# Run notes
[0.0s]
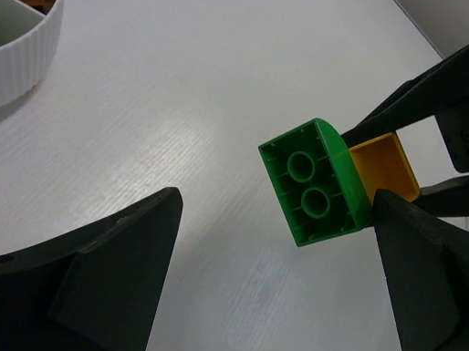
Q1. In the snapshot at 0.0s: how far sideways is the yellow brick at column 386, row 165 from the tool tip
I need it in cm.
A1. 5.1 to the right

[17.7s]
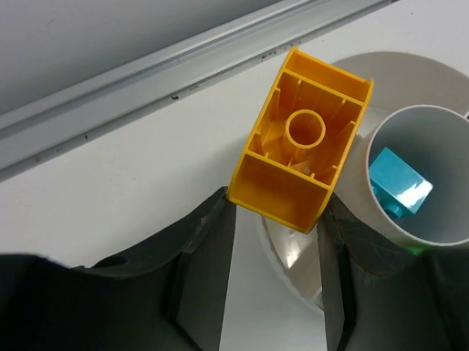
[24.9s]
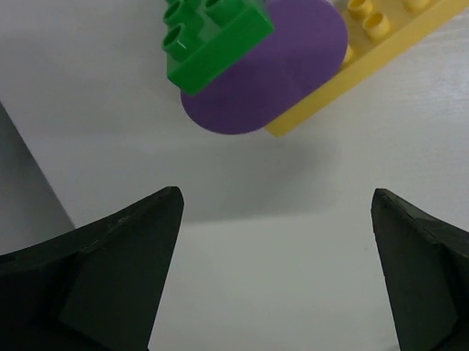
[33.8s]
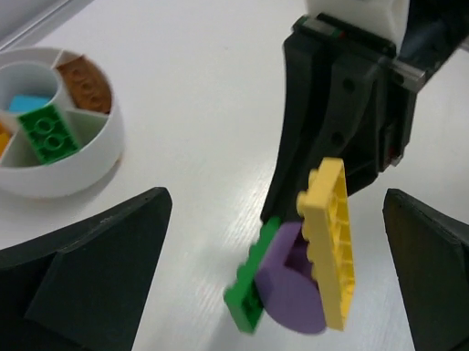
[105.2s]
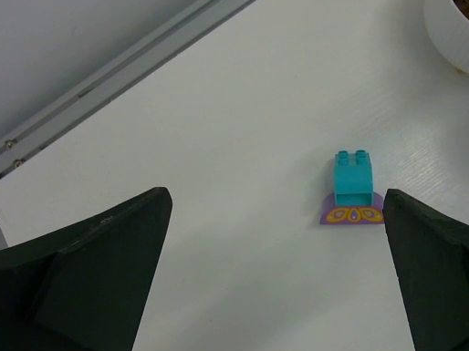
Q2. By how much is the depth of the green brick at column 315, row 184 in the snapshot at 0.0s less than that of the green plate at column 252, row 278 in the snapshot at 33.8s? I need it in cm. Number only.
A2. 5.1

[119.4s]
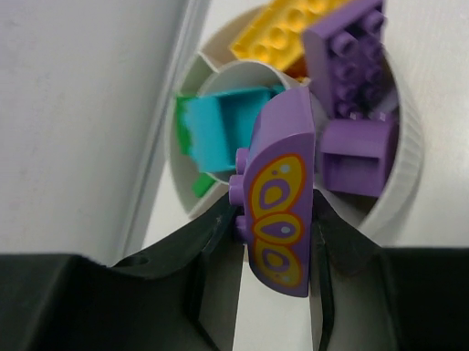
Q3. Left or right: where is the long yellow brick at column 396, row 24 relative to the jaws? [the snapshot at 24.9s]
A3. right

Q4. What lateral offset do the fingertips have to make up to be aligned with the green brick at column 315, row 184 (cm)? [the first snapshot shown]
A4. 1.7 to the right

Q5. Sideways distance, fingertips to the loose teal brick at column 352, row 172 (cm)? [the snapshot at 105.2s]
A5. 6.0 to the right

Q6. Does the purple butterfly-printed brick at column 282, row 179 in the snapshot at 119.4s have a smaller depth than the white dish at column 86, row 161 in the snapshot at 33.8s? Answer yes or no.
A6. Yes

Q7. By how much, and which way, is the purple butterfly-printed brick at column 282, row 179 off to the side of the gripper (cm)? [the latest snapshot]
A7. 0.4 to the right

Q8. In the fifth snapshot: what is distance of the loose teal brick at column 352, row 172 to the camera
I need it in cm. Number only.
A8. 30.1

